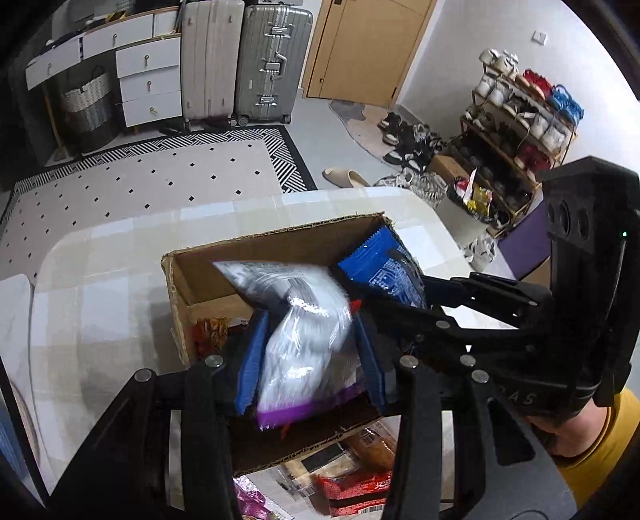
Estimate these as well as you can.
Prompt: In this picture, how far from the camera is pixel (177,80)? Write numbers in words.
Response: One hundred four centimetres

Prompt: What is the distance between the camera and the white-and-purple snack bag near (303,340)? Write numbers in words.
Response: Nine centimetres

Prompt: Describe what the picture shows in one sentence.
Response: A black gripper with blue pads holds a shiny packet over an open cardboard box of packaged snacks on a checked tablecloth, with suitcases, a door and a full shoe rack in the background.

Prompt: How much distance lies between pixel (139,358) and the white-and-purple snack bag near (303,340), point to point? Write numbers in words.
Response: Twenty-four centimetres

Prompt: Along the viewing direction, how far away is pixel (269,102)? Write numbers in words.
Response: One hundred forty centimetres

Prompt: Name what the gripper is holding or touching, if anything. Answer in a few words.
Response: A silver-and-purple snack bag

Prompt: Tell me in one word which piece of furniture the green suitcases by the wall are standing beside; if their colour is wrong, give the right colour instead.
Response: Grey

